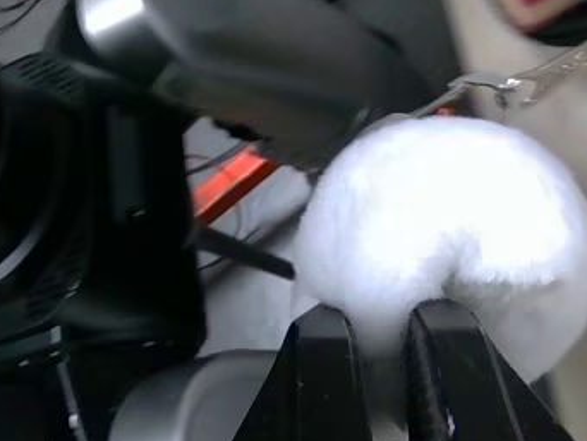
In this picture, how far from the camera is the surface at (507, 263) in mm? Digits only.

92

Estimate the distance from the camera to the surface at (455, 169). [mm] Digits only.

95

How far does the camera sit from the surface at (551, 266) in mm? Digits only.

94

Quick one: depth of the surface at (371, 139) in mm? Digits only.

102

